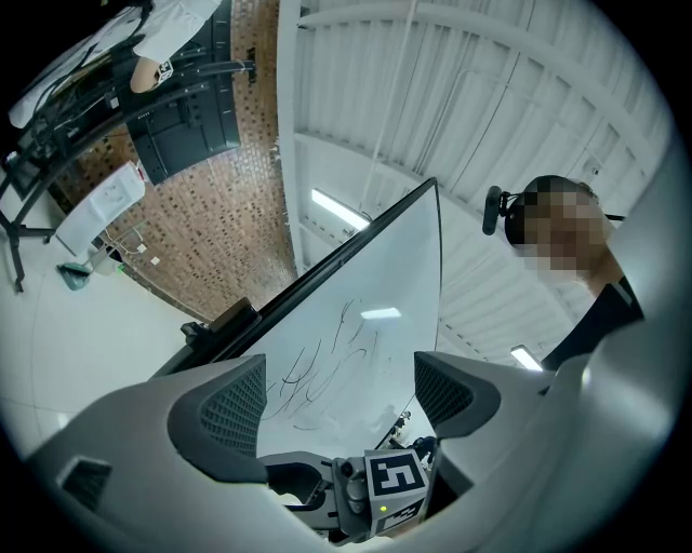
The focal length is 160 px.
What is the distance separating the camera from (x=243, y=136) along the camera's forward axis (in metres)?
1.376

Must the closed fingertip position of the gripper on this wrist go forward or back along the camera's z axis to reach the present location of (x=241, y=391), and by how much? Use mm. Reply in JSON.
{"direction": "back", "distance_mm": 50}

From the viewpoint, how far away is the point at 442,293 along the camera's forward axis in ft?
7.095

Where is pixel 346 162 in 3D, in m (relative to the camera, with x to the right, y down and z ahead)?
(0.043, -1.401, 1.836)

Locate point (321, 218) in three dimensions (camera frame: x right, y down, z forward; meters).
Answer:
(-0.404, -1.018, 2.960)

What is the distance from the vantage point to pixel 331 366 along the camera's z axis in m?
0.237

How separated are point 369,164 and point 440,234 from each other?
1429 millimetres

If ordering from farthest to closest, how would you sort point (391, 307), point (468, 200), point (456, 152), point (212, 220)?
point (212, 220), point (468, 200), point (456, 152), point (391, 307)

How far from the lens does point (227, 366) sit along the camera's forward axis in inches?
2.53

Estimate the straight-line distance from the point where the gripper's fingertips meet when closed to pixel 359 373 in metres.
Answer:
0.251

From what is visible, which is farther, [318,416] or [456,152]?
[456,152]

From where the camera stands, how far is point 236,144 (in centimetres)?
93.6

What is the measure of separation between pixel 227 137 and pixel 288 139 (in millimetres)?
1328

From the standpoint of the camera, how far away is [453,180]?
1.250m

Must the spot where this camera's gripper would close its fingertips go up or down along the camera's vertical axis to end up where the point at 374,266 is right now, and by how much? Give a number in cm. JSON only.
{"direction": "up", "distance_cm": 6.4}

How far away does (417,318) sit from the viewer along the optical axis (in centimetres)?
49.9

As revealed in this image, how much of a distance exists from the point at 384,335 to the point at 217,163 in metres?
2.275

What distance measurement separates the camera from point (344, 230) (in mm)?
2729

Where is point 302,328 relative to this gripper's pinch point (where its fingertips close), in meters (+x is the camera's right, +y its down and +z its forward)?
(-0.057, 0.014, 0.075)

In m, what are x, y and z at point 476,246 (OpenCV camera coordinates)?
(1.429, -0.279, 1.455)

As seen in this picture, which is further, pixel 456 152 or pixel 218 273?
pixel 218 273

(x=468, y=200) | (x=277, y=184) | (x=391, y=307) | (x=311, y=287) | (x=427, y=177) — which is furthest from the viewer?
(x=277, y=184)

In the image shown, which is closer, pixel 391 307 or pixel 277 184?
pixel 391 307

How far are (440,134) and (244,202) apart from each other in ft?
7.990

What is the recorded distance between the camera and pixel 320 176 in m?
2.268

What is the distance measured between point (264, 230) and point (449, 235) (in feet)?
8.994

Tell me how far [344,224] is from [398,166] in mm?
1315
